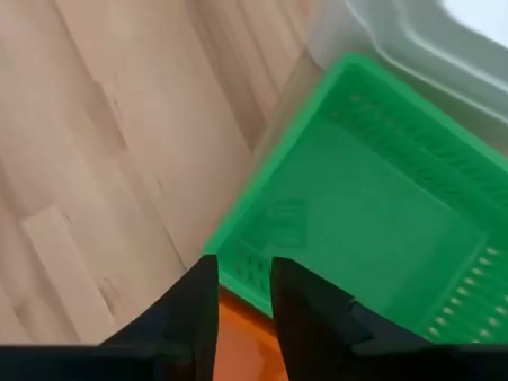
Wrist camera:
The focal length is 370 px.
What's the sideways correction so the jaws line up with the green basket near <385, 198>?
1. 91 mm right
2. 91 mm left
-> 1
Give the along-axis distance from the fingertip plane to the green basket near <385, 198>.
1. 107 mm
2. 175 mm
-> 1
